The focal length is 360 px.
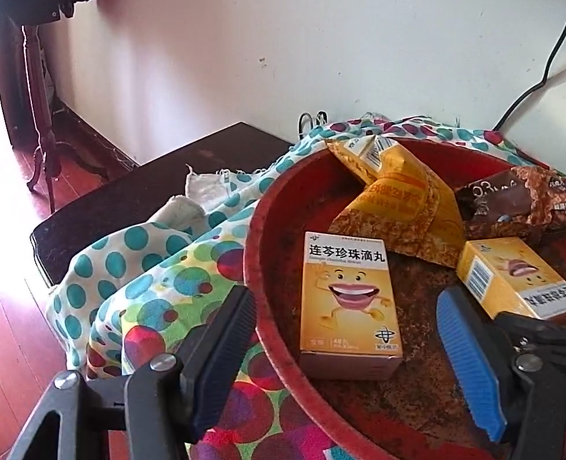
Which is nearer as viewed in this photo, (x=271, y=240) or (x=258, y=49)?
(x=271, y=240)

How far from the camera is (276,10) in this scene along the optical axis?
0.558 metres

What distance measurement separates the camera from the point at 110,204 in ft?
1.655

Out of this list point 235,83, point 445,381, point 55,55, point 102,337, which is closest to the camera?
point 445,381

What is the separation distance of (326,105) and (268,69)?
146mm

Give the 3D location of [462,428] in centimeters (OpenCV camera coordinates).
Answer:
(9.0, 11.1, 15.3)

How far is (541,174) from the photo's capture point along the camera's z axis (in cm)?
22.6

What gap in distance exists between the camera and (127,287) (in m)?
0.235

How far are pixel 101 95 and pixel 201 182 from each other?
1008 mm

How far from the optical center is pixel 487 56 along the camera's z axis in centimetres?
37.9

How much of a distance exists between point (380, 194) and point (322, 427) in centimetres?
15.2

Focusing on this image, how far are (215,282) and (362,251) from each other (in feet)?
0.315

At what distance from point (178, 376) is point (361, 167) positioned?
22.1cm

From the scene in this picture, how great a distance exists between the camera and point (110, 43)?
3.325 feet

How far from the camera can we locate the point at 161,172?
574 mm

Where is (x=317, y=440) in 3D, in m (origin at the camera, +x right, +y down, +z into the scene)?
(0.012, 0.104, 0.153)

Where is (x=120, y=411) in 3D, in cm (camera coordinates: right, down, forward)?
(-4.0, 4.3, 7.0)

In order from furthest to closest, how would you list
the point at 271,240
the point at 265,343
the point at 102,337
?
the point at 102,337
the point at 271,240
the point at 265,343

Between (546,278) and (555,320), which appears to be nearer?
(555,320)

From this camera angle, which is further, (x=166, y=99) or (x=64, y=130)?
(x=64, y=130)

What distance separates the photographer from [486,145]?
15.98 inches

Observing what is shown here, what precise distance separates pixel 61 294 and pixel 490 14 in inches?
24.38

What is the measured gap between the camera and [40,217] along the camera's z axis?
110.2 cm
